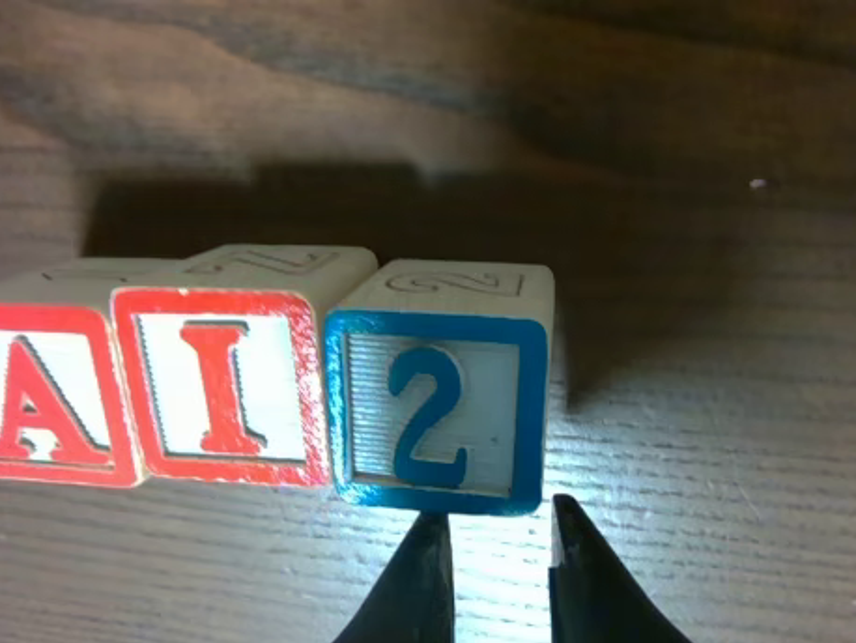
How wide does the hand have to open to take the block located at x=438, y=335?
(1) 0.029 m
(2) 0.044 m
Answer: 1
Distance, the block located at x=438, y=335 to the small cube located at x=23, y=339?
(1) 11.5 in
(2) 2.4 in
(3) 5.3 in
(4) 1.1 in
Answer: 2
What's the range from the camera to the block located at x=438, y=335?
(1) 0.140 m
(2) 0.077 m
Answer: 2
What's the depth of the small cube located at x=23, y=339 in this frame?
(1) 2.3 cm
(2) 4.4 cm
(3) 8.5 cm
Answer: 3
